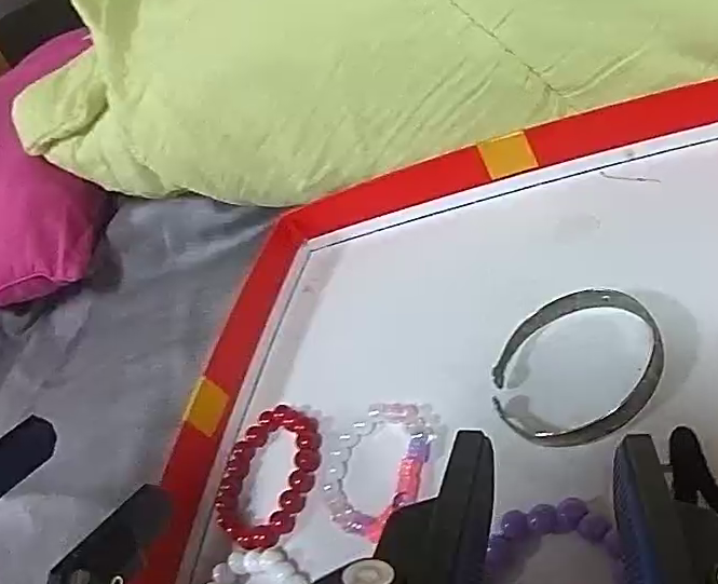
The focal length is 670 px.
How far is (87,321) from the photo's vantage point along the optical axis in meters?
0.590

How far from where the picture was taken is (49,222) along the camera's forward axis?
21.86 inches

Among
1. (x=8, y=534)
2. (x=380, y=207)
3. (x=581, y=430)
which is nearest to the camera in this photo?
(x=581, y=430)

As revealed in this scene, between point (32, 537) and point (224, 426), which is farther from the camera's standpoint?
point (32, 537)

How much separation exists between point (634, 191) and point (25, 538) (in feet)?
1.383

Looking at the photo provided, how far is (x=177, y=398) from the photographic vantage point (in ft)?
1.255

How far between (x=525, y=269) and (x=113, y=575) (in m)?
0.199

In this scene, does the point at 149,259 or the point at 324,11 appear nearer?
the point at 324,11

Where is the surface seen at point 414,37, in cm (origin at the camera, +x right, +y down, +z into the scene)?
(2.3, -12.8, 31.7)

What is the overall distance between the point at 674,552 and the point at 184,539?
24.5cm

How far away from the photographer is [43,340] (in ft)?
2.062

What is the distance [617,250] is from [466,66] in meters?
0.126

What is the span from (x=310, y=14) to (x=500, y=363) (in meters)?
0.221

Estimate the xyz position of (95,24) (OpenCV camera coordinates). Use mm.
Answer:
(-221, -203, 470)

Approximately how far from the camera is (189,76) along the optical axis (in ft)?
1.288

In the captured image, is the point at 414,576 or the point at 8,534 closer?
the point at 414,576

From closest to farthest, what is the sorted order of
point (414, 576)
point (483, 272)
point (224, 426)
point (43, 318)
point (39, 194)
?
point (414, 576)
point (483, 272)
point (224, 426)
point (39, 194)
point (43, 318)

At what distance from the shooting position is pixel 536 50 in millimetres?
293

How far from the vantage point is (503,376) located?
23.5cm

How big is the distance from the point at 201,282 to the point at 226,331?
161mm

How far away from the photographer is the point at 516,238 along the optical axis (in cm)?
29.1

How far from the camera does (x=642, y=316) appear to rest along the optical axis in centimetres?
21.5

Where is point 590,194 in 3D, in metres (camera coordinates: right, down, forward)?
(0.102, -0.044, 0.282)
